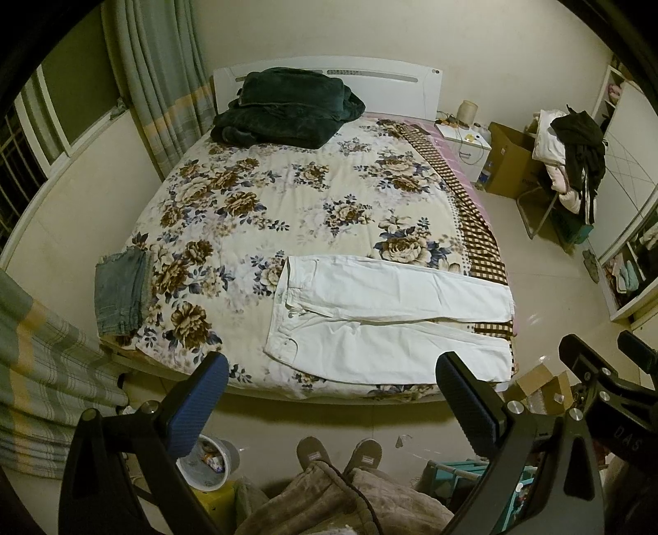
**Question:** please estimate depth for point column 537, row 248
Round it.
**Answer:** 1.7 m

**Question:** i need the depth for point column 543, row 236
Round it.
**Answer:** 1.8 m

**Question:** Which is nearer to us in this shot, point column 276, row 125 or point column 379, row 415?
**Answer:** Point column 379, row 415

**Question:** Could you estimate how far point column 171, row 162 is from the camera? Round it.
**Answer:** 1.3 m

**Question:** Estimate how far from the lens point column 141, row 184 is. Round it.
**Answer:** 1.2 m

**Question:** Point column 249, row 433 — depth? Round it.
**Answer:** 1.0 m

